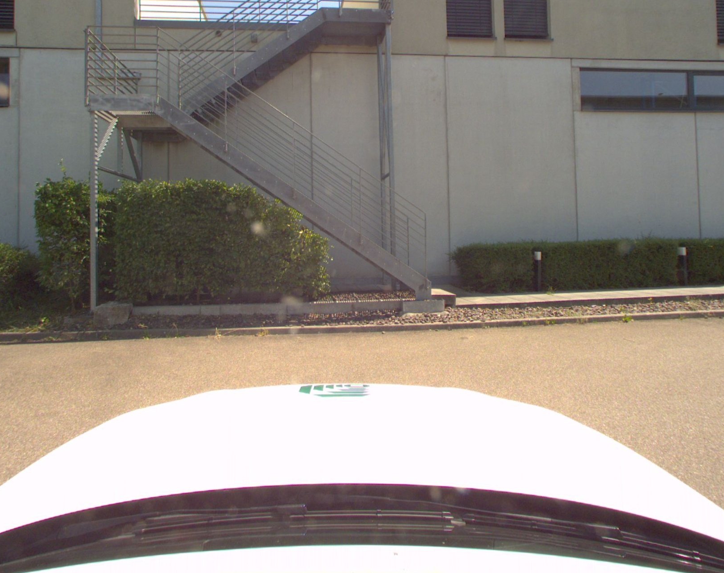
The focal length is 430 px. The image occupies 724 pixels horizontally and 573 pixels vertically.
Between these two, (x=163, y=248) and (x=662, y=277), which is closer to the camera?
(x=163, y=248)

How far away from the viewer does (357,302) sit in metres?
6.87

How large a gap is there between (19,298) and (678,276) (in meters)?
12.0

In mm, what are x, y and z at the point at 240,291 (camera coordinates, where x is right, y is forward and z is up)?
(-2302, 8094, -77)

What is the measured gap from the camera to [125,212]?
609 centimetres

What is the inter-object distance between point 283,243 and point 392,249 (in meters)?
2.30

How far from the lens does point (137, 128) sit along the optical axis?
705cm

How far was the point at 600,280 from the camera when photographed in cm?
864

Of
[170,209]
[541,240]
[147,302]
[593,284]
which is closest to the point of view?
[170,209]

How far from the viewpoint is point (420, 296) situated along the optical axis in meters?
6.98

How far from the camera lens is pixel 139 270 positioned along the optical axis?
6.19m

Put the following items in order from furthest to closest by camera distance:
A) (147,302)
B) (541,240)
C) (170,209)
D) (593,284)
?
1. (541,240)
2. (593,284)
3. (147,302)
4. (170,209)

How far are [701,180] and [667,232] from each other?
139cm

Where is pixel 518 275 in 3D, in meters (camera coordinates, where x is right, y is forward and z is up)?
(2.97, 8.67, 0.26)

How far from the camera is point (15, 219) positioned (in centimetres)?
786

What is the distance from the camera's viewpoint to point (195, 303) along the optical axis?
6956 mm

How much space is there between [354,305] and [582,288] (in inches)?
181

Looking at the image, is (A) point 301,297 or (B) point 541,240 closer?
(A) point 301,297

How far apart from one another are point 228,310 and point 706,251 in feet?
29.5

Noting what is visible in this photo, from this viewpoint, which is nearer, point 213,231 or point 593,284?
point 213,231

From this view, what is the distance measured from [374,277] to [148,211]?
4.62m

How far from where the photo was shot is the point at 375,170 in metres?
8.86

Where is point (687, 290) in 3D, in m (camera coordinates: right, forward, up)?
(5.58, 8.10, -0.01)
